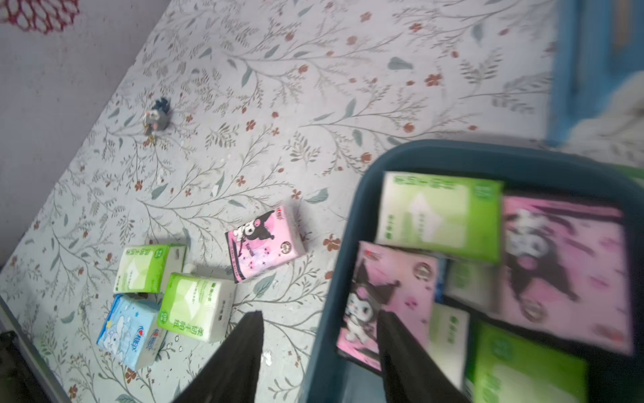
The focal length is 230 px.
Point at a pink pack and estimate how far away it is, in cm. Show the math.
Position in the image: (265, 242)
Edge pixels: (230, 256), (296, 227)
Size in the image = √((296 - 230)² + (256 - 227)²) = 72 px
Physical size ≈ 7.4 cm
Distance = focal length · physical size / size in the image = 230 · 7.4 / 72 = 23.6 cm
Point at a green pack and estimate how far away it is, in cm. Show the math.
Position in the image: (439, 213)
Edge pixels: (437, 251), (447, 176)
Size in the image = √((447 - 437)² + (251 - 176)²) = 76 px
Physical size ≈ 4.8 cm
Distance = focal length · physical size / size in the image = 230 · 4.8 / 76 = 14.5 cm
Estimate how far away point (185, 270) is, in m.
0.278
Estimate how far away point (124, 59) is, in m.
0.559
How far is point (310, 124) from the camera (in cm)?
28.6
